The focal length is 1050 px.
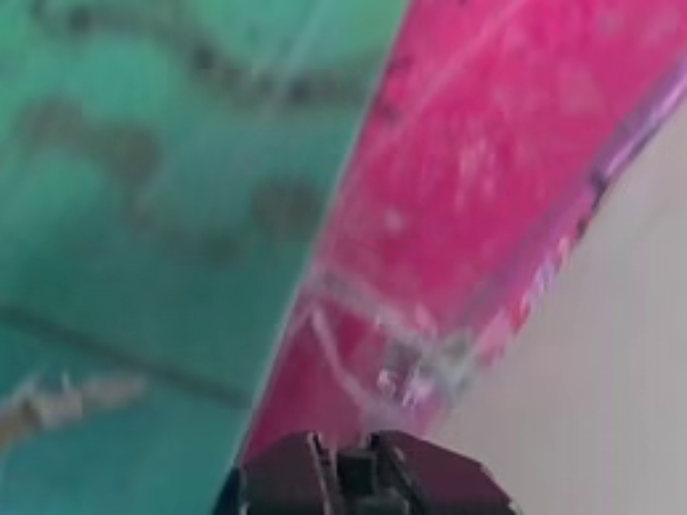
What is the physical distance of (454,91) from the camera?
131 mm

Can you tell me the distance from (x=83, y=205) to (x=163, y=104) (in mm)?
13

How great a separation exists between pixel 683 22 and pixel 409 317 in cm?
5.7

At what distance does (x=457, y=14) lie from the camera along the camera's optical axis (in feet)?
0.45

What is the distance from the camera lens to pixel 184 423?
0.08m

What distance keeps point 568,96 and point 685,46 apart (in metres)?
0.02

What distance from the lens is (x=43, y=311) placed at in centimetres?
8.2

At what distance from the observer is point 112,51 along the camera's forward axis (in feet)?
0.32

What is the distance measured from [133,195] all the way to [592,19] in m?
0.07

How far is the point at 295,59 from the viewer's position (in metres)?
0.10

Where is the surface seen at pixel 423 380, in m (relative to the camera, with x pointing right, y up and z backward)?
(0.009, -0.014, -0.115)

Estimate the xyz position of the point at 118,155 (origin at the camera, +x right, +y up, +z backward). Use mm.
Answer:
(-20, 9, -92)

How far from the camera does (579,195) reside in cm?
12.9

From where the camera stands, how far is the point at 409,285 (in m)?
0.12

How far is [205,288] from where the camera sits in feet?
0.28

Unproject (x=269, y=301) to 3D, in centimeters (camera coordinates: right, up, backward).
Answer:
(-0.6, -0.4, -8.7)

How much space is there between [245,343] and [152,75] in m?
0.03

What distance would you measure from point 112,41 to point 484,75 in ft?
0.17
